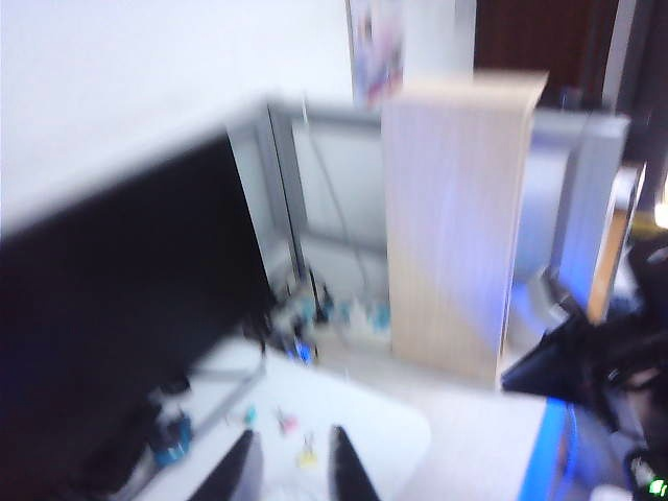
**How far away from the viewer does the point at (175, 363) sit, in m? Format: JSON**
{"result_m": 0.746}

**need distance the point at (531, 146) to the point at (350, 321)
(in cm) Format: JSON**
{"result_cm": 48.3}

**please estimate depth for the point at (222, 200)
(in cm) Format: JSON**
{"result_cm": 73.9}

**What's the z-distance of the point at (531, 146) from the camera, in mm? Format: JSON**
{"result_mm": 718}

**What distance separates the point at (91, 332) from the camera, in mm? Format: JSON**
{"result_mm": 605}

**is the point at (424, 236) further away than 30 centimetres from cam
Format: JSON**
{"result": true}

